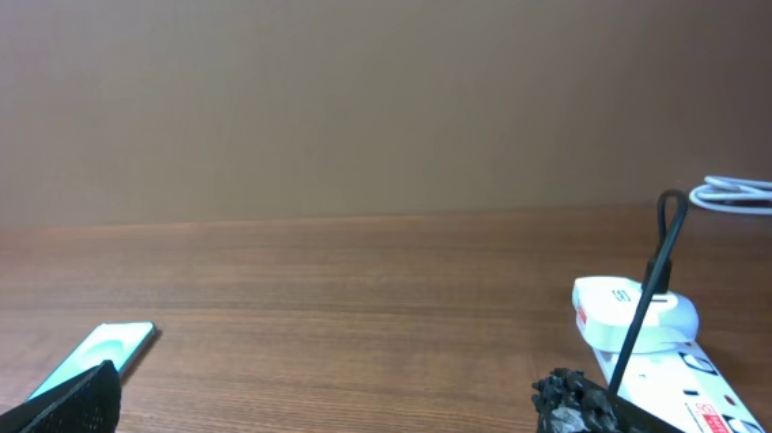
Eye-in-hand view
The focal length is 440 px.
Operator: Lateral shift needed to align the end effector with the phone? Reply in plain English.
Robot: Approximately 20.8 cm left.
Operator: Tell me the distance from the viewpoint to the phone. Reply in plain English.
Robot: 42.0 cm.
